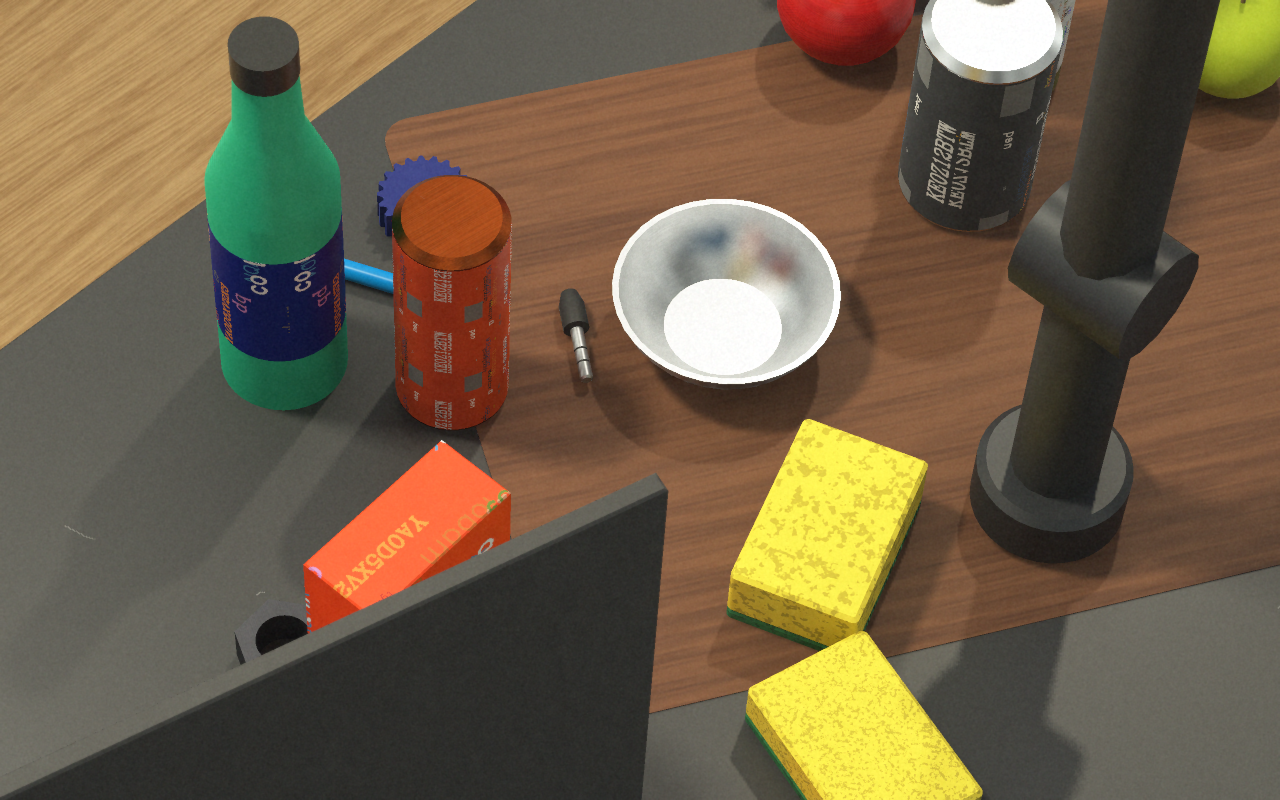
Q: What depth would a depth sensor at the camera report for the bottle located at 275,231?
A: 1.62 m
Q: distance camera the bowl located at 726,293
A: 1.77 m
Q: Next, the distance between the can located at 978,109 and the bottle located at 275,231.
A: 0.34 m
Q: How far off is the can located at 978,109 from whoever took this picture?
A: 1.72 m
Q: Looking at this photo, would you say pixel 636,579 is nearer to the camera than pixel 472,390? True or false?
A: true
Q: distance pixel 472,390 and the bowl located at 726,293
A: 0.15 m
